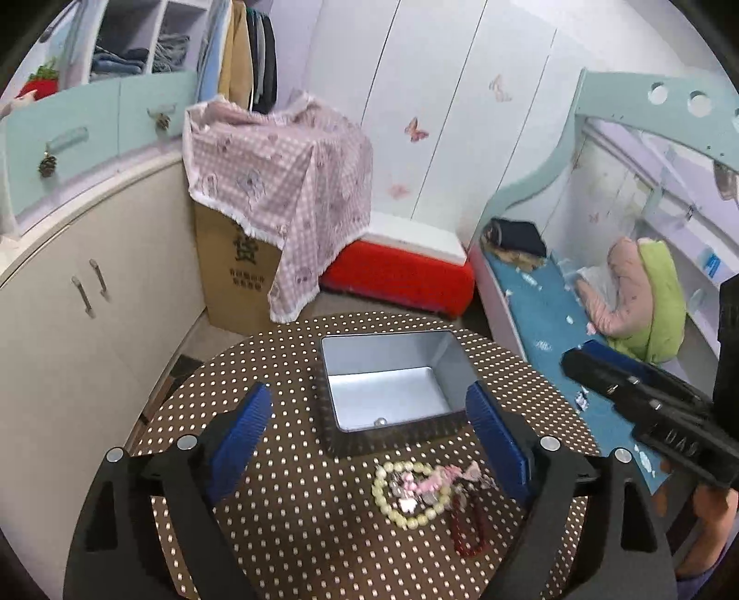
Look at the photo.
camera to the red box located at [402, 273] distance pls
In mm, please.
1372 millimetres

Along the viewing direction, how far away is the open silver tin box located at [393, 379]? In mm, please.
317 millimetres

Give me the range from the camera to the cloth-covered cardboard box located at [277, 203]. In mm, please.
738 millimetres

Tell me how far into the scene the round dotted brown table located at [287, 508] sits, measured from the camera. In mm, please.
189 millimetres

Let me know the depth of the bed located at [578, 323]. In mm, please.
1087 millimetres

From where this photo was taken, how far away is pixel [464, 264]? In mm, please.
1360 millimetres

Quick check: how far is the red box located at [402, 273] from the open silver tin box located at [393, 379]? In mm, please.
1093 millimetres

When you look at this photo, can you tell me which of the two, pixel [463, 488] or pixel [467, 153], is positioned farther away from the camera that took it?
pixel [467, 153]

